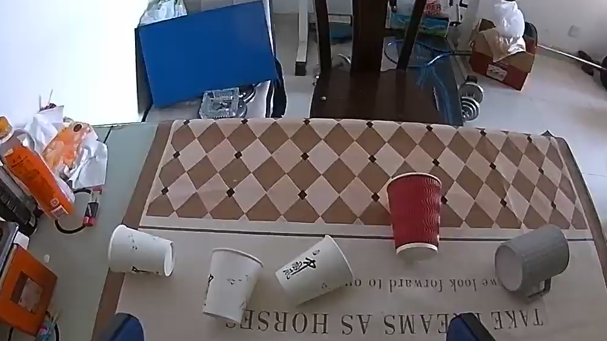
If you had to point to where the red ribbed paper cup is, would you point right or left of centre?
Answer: Right
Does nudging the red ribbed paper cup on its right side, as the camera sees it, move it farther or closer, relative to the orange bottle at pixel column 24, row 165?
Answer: Closer
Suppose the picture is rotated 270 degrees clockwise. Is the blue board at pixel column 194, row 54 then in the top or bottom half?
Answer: Bottom
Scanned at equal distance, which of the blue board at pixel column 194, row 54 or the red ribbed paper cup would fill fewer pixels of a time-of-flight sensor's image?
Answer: The red ribbed paper cup
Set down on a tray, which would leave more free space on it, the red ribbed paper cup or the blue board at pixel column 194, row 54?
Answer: The red ribbed paper cup
